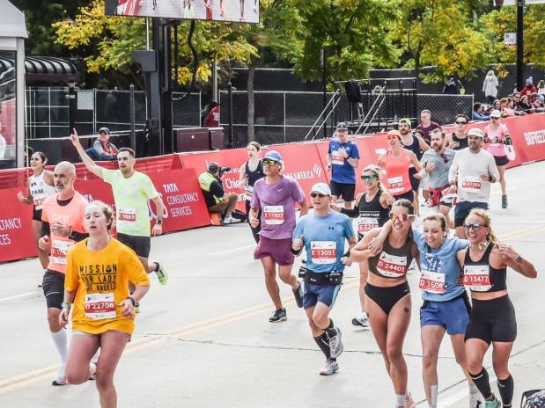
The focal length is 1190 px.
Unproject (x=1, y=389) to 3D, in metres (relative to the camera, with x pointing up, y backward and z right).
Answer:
(-1.77, -11.30, -2.59)

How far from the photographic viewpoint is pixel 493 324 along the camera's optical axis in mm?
9409

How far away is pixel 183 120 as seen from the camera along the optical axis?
149 ft

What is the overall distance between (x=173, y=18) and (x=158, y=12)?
103 cm

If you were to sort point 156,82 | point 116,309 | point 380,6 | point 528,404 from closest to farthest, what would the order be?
point 528,404 → point 116,309 → point 156,82 → point 380,6

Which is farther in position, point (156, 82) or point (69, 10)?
point (69, 10)

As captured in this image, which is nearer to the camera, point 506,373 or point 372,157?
point 506,373

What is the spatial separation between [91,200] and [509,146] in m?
8.88

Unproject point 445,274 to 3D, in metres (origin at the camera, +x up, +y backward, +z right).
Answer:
(-0.57, -9.63, 1.40)

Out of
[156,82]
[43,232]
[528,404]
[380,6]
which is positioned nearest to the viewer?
[528,404]

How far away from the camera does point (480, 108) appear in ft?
125

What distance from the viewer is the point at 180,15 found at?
27.0 metres

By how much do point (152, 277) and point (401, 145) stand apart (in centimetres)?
469

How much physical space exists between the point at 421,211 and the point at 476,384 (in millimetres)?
15157

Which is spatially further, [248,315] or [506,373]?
[248,315]

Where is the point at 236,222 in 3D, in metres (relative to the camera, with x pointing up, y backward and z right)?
(-0.38, -24.71, -0.75)

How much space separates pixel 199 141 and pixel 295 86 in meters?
25.1

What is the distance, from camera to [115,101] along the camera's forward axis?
1696 inches

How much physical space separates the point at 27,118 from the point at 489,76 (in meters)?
19.2

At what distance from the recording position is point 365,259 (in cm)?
1034

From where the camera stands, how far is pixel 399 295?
9.98 meters

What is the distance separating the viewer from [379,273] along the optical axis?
1006cm

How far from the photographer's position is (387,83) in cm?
5655
